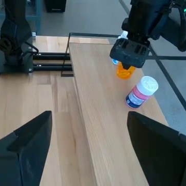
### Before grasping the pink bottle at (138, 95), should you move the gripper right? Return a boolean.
True

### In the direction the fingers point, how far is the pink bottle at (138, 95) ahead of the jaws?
23 centimeters

